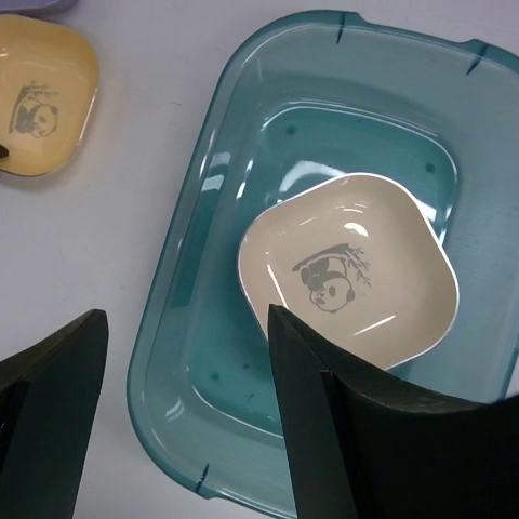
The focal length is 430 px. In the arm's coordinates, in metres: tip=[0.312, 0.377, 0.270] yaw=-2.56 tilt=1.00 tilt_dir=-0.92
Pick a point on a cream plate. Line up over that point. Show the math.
Cream plate: pixel (347, 254)
Going straight down, the gripper lands at: (228, 315)
Gap right in the picture ≈ 0.099 m
Gap up in the picture ≈ 0.047 m
Picture right, in the arm's axes = (cos(yaw), sin(yaw)) = (cos(-2.56), sin(-2.56)) = (-0.836, -0.549)
Picture up, in the arm's axes = (-sin(yaw), cos(yaw)) = (0.549, -0.836)
Move = gap right * picture right + gap up * picture up = 0.099 * (-0.836, -0.549) + 0.047 * (0.549, -0.836) = (-0.057, -0.094) m
Target = tip + move = (0.312, 0.377) + (-0.057, -0.094) = (0.255, 0.283) m
Distance to move = sqrt((-0.057)^2 + (-0.094)^2) = 0.110 m
Lined up to begin with (within 0.02 m)? 0.110 >= 0.02, so no
